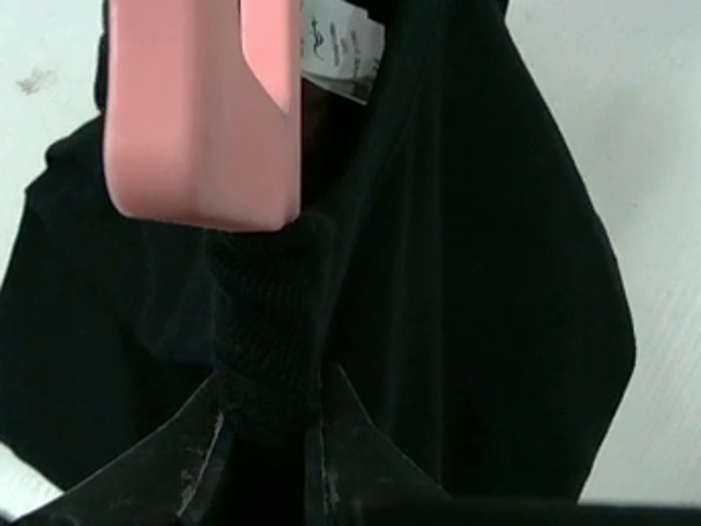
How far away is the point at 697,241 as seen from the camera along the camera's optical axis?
381 mm

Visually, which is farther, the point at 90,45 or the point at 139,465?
the point at 90,45

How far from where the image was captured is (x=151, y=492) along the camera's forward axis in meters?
0.084

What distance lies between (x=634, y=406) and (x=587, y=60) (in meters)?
0.174

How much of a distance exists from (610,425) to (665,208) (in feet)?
0.350

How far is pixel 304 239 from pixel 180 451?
3.4 cm

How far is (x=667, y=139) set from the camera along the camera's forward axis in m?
0.396

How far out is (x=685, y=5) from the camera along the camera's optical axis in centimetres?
41.2

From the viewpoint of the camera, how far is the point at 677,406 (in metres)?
0.364

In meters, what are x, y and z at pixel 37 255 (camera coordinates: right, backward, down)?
(-0.166, -0.414, -0.004)

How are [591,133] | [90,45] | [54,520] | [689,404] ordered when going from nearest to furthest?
[54,520] → [689,404] → [591,133] → [90,45]

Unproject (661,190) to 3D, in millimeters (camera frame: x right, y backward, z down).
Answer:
(148, -390, -34)

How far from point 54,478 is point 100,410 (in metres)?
0.041

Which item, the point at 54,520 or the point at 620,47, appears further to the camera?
the point at 620,47

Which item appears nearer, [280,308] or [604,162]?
[280,308]

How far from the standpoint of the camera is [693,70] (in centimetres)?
40.3

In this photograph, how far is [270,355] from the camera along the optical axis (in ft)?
0.361

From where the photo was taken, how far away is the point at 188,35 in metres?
0.072

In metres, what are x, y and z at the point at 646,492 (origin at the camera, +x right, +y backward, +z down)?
(0.131, -0.356, 0.102)

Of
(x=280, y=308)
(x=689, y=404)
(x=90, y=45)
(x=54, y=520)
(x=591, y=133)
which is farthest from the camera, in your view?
(x=90, y=45)

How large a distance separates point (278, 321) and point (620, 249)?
307mm

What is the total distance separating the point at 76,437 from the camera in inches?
15.24
